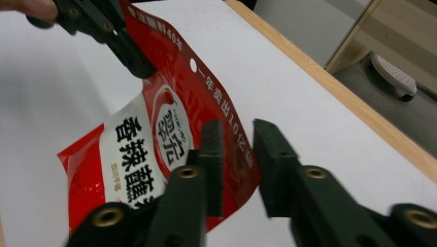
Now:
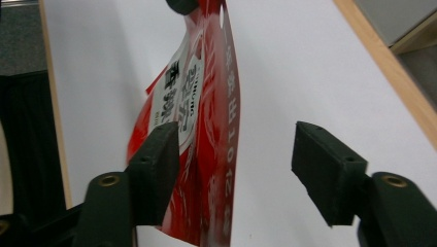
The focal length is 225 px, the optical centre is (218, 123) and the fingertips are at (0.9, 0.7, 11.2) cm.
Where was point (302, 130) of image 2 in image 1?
[256, 127]
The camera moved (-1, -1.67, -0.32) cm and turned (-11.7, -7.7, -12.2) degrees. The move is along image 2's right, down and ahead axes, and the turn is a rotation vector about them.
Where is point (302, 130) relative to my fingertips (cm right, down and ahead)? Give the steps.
In image 1: (256, 127)
Lens distortion: small
Without the rotation = (256, 127) rotated by (11.7, 7.7, 12.2) degrees = (292, 92)
Shift in y = 92 - 130 = -38 px
Pixels from centre = 92 - 123 = -31 px
Depth = (focal length * move down - pixels from centre * move ahead) / shift = (225 * (-1.67) - (-31) * (-0.32)) / (-38) = (-375.75 - 9.92) / (-38) = -385.67 / (-38) = 10.1 cm
Right of the camera = (x - centre x) * depth / focal length = (302 - 218) * 10.1 / 225 = 3.8 cm
Down from the camera = (y - centre y) * depth / focal length = (130 - 123) * 10.1 / 225 = 0.3 cm
From the fingertips = (right, down, depth) - fingertips = (3.8, 0.3, 10.1) - (0.9, 0.7, 11.2) = (2.9, -0.4, -1.1) cm
Between the fingers? maybe
